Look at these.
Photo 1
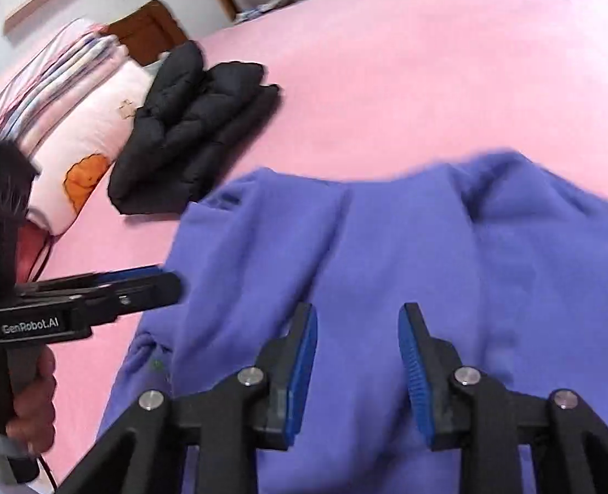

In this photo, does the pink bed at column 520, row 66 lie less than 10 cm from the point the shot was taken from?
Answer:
no
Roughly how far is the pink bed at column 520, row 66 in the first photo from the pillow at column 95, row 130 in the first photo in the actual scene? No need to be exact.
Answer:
The real-world distance between the pink bed at column 520, row 66 in the first photo and the pillow at column 95, row 130 in the first photo is approximately 105 cm.
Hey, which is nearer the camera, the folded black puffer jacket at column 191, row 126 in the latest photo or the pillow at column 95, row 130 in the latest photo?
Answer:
From the camera's viewpoint, the closer of the folded black puffer jacket at column 191, row 126 in the latest photo and the pillow at column 95, row 130 in the latest photo is the folded black puffer jacket.
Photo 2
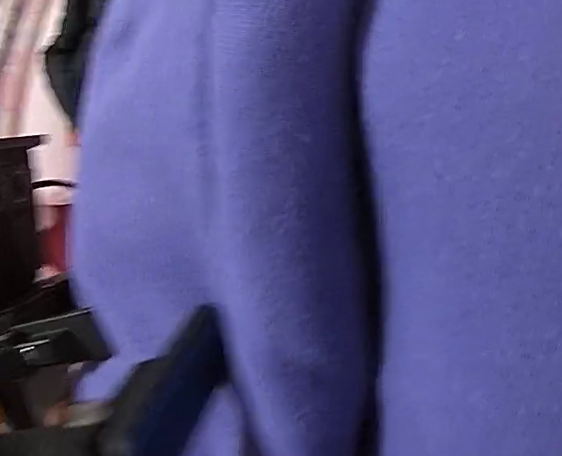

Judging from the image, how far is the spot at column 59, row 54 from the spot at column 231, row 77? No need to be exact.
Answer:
The spot at column 59, row 54 and the spot at column 231, row 77 sit about 53 cm from each other.
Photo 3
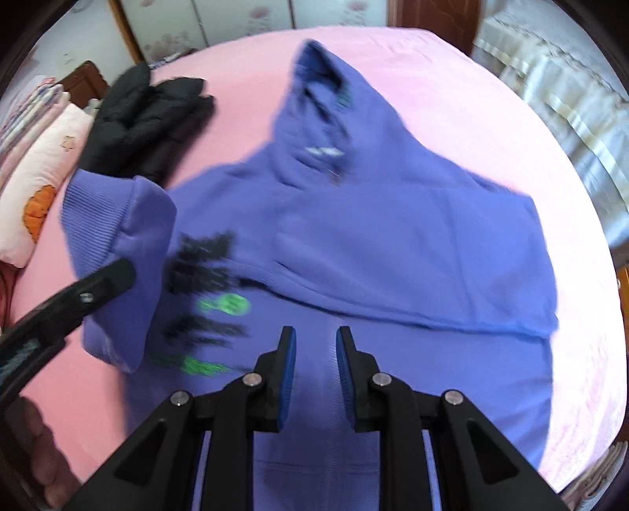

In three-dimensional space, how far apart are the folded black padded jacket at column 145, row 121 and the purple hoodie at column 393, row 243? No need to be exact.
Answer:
The distance separating the folded black padded jacket at column 145, row 121 and the purple hoodie at column 393, row 243 is roughly 39 cm.
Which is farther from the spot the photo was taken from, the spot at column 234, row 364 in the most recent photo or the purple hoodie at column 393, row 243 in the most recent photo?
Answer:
In terms of distance to the camera, between the spot at column 234, row 364 in the most recent photo and the purple hoodie at column 393, row 243 in the most recent photo the larger belongs to the purple hoodie at column 393, row 243 in the most recent photo.
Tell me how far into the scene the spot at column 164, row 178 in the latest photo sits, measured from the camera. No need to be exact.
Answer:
Seen from the camera, the spot at column 164, row 178 in the latest photo lies at a depth of 31 cm.
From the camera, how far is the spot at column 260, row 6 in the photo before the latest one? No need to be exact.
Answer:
From where the picture was taken, the spot at column 260, row 6 in the photo before the latest one is about 6 cm away.
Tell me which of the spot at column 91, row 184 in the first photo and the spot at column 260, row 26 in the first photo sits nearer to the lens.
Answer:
Comparing the spot at column 91, row 184 in the first photo with the spot at column 260, row 26 in the first photo, the nearer to the camera is the spot at column 91, row 184 in the first photo.
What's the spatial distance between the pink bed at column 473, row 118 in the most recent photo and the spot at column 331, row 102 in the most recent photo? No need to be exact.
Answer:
From the pink bed at column 473, row 118 in the most recent photo to the spot at column 331, row 102 in the most recent photo it is 27 cm.
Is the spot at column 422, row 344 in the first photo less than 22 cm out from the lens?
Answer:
yes
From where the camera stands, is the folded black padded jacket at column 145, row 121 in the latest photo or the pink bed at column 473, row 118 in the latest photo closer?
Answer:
In the depth comparison of the folded black padded jacket at column 145, row 121 in the latest photo and the pink bed at column 473, row 118 in the latest photo, the closer one is the folded black padded jacket.
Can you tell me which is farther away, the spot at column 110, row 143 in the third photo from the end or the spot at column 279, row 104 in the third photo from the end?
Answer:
Between the spot at column 279, row 104 in the third photo from the end and the spot at column 110, row 143 in the third photo from the end, the one that lies farther from the camera is the spot at column 110, row 143 in the third photo from the end.
